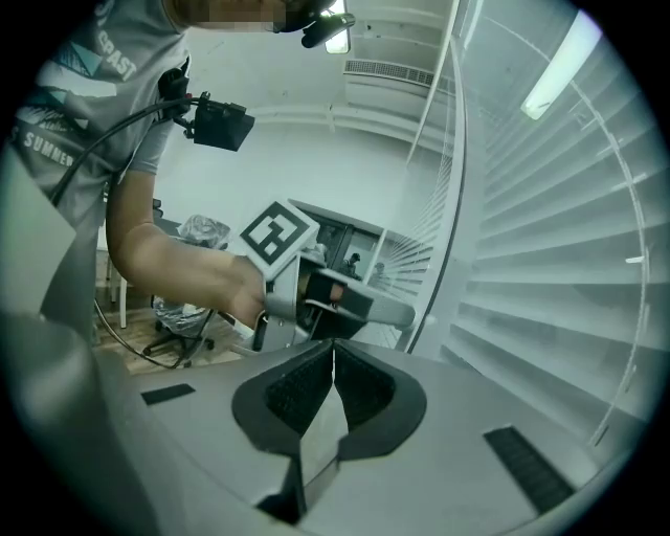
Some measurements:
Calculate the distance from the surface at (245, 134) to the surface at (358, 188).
about 1.63 m
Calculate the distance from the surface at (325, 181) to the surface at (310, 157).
about 0.48 m
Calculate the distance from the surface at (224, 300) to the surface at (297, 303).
about 0.09 m
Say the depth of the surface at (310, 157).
about 1.95 m
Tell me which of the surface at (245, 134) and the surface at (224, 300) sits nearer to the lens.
the surface at (224, 300)
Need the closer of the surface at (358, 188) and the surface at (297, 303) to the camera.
the surface at (297, 303)
